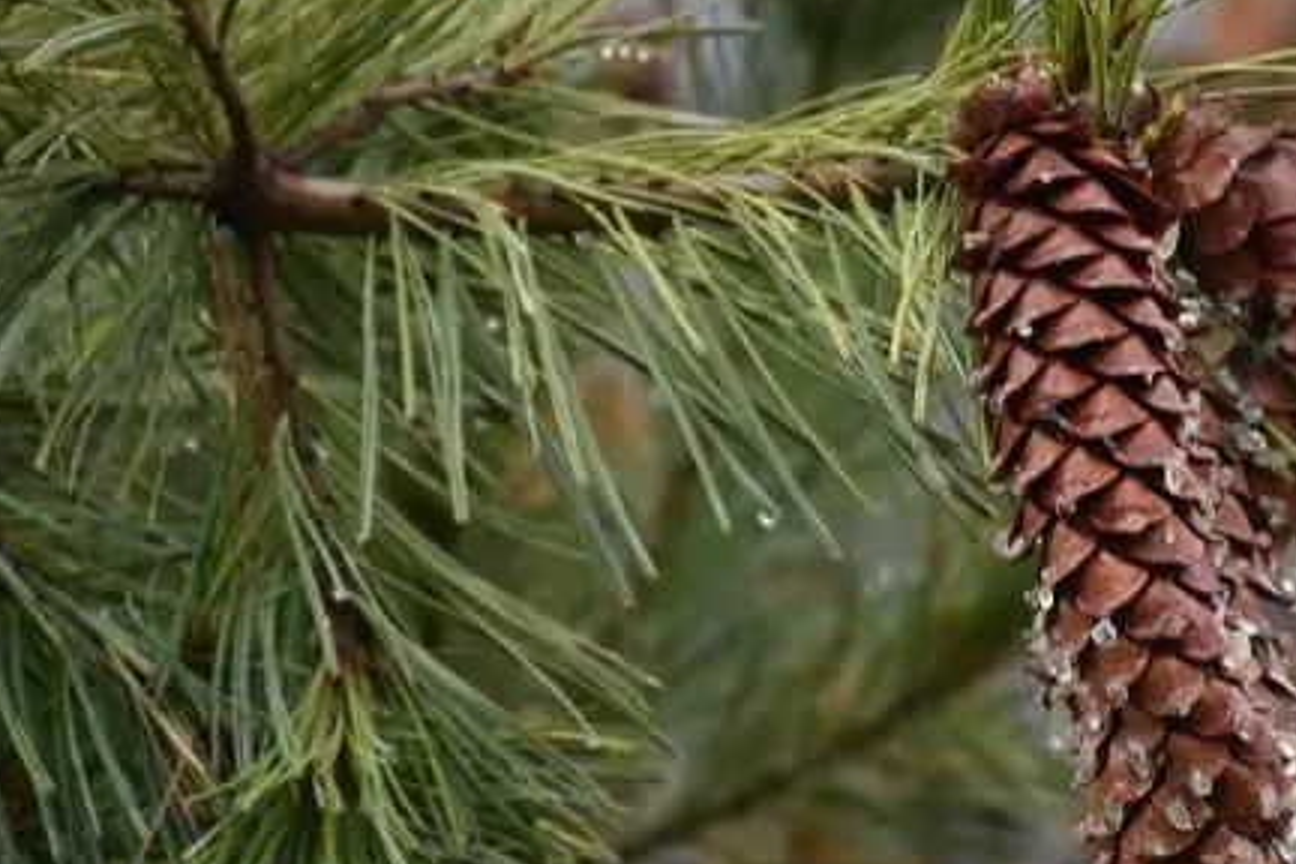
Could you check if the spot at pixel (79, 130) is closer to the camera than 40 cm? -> No.
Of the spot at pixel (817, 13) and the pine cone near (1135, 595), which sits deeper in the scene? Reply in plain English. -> Measured from the camera, the farther of the spot at pixel (817, 13) and the pine cone near (1135, 595) is the spot at pixel (817, 13).
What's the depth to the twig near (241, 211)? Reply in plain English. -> The twig near (241, 211) is at a depth of 69.2 cm.
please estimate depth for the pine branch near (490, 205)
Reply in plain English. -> From where the picture was taken, the pine branch near (490, 205) is about 67.3 cm away.
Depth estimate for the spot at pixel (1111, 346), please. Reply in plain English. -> In this image, the depth of the spot at pixel (1111, 346) is roughly 61.9 cm.
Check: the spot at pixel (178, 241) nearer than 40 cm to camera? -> No.
